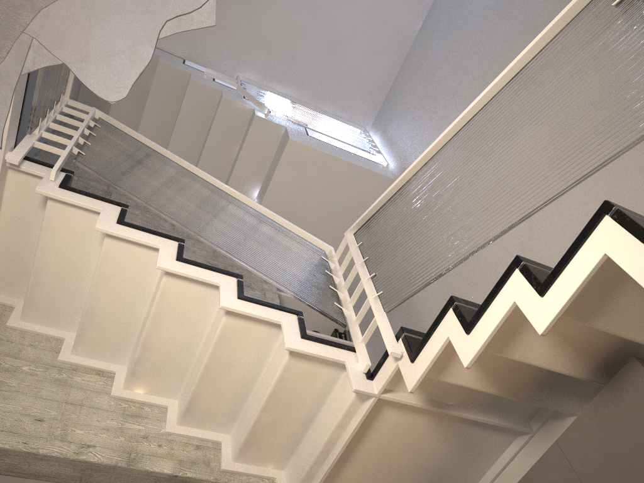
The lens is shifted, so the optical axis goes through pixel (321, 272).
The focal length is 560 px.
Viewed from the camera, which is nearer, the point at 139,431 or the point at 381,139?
the point at 139,431

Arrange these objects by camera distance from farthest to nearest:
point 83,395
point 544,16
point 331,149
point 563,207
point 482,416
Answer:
point 331,149 → point 544,16 → point 563,207 → point 83,395 → point 482,416

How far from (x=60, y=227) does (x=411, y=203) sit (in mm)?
1691

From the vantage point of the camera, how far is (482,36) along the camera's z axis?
428 centimetres

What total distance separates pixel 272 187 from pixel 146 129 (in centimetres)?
140

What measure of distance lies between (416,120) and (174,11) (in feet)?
14.6

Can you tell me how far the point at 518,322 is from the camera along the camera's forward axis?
6.14 ft

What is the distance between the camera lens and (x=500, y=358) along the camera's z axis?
2196 millimetres

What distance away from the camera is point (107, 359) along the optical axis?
298 cm

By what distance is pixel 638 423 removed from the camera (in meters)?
1.83

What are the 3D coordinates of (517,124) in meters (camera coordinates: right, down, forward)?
(0.67, -0.51, 1.91)

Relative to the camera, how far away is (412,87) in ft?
17.2

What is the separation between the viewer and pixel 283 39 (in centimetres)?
535

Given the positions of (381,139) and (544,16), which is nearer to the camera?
(544,16)

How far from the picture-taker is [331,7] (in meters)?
5.26

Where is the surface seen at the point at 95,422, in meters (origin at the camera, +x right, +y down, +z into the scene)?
(-1.09, 0.72, 2.67)

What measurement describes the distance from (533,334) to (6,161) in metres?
2.43

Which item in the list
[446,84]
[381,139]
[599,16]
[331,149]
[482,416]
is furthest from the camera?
[381,139]

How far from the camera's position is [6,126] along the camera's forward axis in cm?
246

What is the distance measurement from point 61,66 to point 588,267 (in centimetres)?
276

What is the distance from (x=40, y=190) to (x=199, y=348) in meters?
1.05

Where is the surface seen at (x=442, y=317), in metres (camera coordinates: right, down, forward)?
(0.45, 0.17, 2.08)
